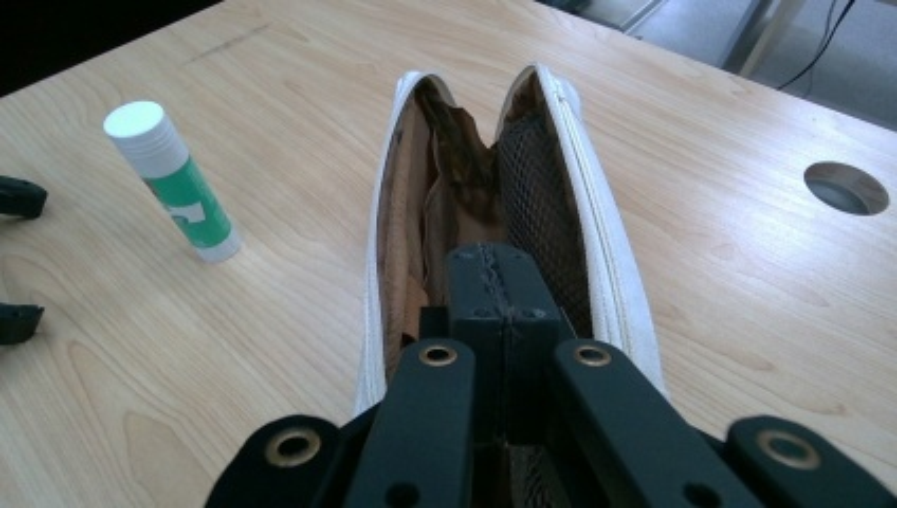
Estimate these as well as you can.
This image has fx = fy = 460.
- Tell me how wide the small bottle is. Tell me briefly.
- Looks like 1.0 in.
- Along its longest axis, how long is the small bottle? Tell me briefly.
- Somewhere around 3.7 in.
